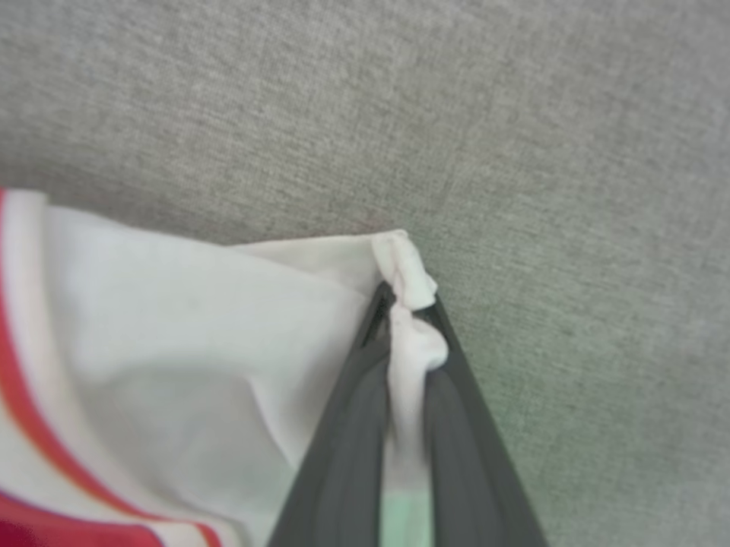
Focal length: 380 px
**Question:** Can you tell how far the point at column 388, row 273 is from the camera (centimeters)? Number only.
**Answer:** 8.6

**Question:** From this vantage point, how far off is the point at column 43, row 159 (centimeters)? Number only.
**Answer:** 8.0

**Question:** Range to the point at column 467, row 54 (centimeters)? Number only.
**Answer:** 8.0

